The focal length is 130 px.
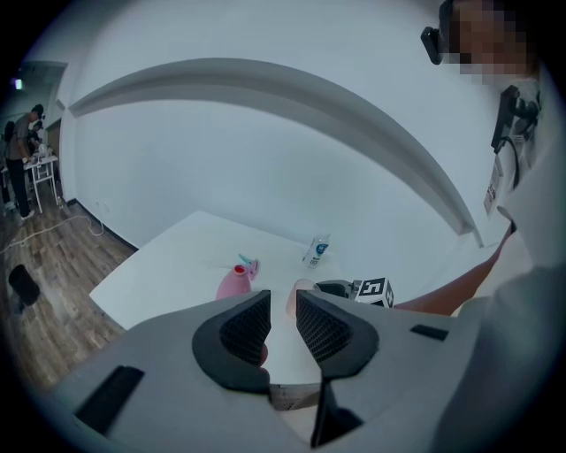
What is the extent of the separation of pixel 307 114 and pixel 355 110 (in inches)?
8.80

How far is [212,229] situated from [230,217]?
17.8cm

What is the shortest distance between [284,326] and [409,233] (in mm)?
1007

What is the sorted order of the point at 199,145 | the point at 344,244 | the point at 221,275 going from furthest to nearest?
the point at 344,244
the point at 199,145
the point at 221,275

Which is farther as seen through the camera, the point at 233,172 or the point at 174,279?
the point at 233,172

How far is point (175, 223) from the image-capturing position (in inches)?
29.86

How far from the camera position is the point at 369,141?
0.55 meters

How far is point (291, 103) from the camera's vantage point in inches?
19.55

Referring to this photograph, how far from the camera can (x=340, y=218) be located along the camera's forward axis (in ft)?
2.35

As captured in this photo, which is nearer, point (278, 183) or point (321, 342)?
point (321, 342)

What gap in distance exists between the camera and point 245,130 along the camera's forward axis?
550 millimetres

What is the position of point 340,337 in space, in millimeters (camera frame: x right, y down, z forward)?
(33, 66, 63)

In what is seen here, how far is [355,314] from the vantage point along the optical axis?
0.223 feet

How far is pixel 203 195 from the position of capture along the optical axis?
0.68 metres

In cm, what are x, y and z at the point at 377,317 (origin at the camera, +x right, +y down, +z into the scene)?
(5.5, 5.3, 6.1)

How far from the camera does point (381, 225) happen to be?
2.379 feet

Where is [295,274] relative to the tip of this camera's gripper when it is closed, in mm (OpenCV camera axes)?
(35, 135, 399)

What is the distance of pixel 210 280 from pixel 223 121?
708 millimetres

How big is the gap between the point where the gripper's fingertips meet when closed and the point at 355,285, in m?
0.25

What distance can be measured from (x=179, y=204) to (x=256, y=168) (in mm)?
544

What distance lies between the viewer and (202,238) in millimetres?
494

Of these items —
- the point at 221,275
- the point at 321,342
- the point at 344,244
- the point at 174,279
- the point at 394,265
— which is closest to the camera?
the point at 321,342

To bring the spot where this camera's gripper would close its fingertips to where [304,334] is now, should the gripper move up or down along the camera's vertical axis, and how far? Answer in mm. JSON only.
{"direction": "down", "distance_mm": 40}

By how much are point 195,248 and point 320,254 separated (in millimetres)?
487

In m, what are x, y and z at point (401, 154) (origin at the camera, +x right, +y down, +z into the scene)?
(0.648, -0.406, 0.553)

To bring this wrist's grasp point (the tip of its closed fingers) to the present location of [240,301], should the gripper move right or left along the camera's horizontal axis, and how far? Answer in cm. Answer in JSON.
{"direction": "left", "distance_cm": 4.1}

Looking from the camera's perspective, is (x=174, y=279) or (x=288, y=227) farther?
(x=288, y=227)
